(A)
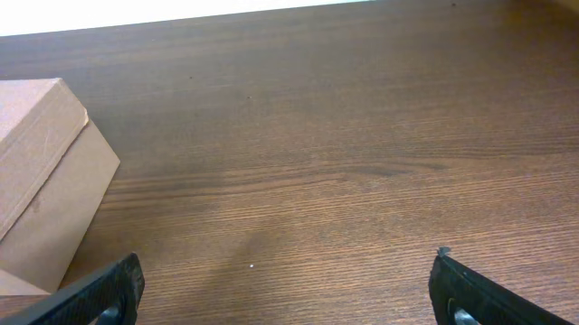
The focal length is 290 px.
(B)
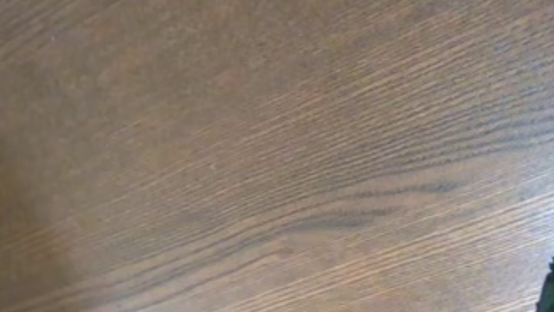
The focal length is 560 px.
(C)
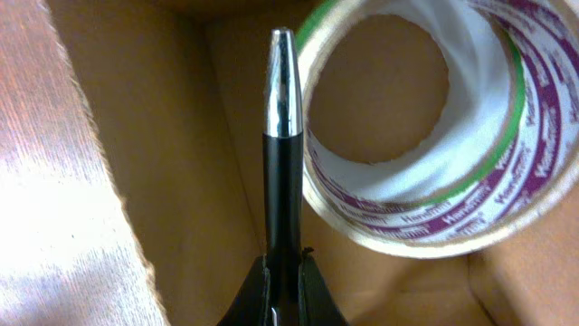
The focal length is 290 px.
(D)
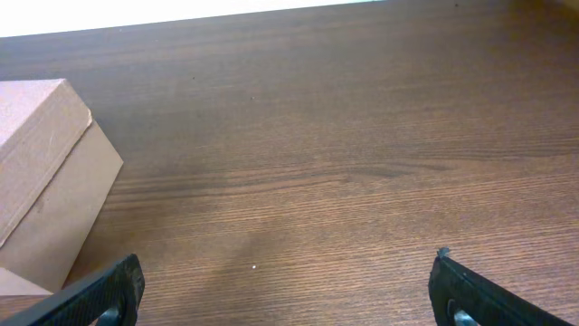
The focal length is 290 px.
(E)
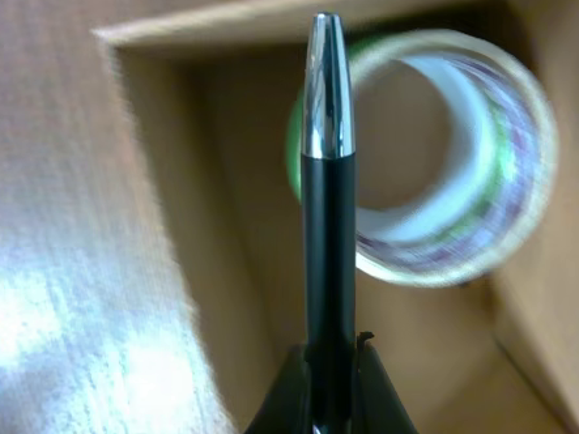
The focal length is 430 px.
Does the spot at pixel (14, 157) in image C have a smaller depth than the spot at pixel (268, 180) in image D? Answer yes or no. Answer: Yes.
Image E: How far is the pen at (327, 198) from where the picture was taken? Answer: 2.9 in.
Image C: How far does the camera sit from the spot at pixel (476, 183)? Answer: 4.5 in.
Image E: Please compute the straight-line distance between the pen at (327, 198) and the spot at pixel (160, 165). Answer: 3.9 in.
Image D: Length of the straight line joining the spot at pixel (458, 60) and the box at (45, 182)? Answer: 19.1 in.
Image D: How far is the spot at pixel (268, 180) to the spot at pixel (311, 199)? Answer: 1.8 in.
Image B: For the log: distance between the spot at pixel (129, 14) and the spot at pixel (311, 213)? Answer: 6.0 in.
